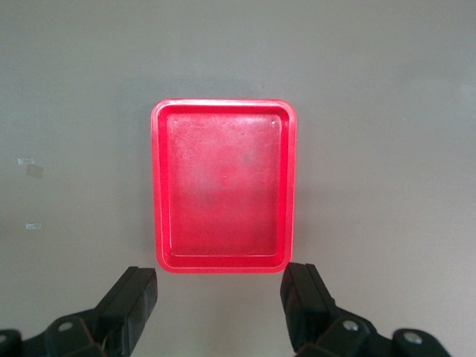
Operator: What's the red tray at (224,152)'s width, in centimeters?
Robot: 26.5 cm.
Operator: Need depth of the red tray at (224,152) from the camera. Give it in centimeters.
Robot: 56.0 cm.
